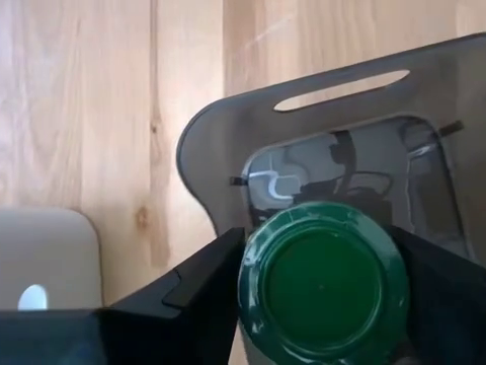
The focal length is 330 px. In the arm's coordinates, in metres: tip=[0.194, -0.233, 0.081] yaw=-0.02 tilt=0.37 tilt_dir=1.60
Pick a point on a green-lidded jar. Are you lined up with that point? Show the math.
Green-lidded jar: pixel (324, 287)
Going straight down, the gripper lands at: (309, 243)
Gap right in the picture ≈ 0.001 m
Gap up in the picture ≈ -0.006 m
Picture right, in the arm's axes = (cos(yaw), sin(yaw)) = (cos(-0.02), sin(-0.02)) = (1.000, -0.020)
Picture up, in the arm's axes = (-sin(yaw), cos(yaw)) = (0.020, 1.000)
Move = gap right · picture right + gap up · picture up = 0.001 · (1.000, -0.020) + (-0.006) · (0.020, 1.000) = (0.001, -0.006) m
New position = tip + move = (0.194, -0.233) + (0.001, -0.006) = (0.195, -0.239) m
Length of the move = √(0.001² + (-0.006)²) = 0.006 m
Lined up (within 0.02 m)? 0.006 < 0.02, so yes
